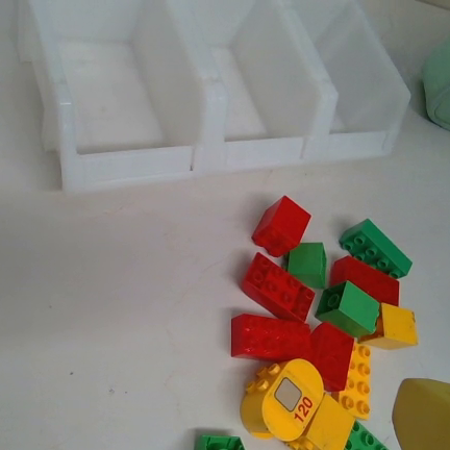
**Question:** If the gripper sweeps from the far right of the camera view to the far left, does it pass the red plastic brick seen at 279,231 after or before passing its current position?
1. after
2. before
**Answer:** 2. before

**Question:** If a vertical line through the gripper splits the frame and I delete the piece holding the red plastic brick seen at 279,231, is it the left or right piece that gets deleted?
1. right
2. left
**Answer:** 1. right

